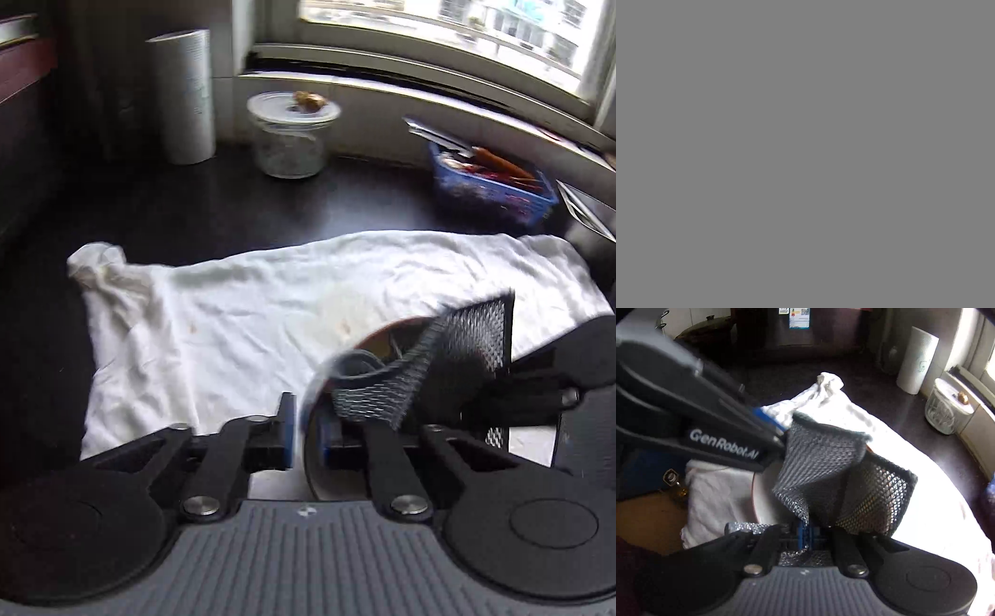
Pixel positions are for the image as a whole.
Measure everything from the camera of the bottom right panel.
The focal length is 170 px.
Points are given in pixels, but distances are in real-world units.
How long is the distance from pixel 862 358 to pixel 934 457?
369mm

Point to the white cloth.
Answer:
[914,498]

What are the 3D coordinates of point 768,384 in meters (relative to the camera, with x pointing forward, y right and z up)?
(0.322, -0.074, 0.185)

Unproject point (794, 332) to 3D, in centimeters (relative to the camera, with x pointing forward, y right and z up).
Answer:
(30.1, -2.5, 31.9)

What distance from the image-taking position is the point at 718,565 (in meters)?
0.05

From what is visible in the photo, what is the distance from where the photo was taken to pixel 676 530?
850mm

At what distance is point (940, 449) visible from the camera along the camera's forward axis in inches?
9.99

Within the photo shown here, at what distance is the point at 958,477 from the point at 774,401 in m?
0.35

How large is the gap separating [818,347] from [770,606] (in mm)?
469

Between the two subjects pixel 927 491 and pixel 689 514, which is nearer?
pixel 689 514

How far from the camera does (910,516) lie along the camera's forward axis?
18.1cm

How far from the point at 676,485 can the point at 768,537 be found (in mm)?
1042

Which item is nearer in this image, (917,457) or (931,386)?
(917,457)

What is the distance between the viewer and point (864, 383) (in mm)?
355

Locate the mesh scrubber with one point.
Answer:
[817, 460]

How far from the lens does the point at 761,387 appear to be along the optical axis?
31.7 cm

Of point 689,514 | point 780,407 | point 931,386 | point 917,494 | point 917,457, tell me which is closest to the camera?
point 689,514

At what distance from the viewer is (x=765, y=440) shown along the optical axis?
0.217 feet

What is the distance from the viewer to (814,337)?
0.32m
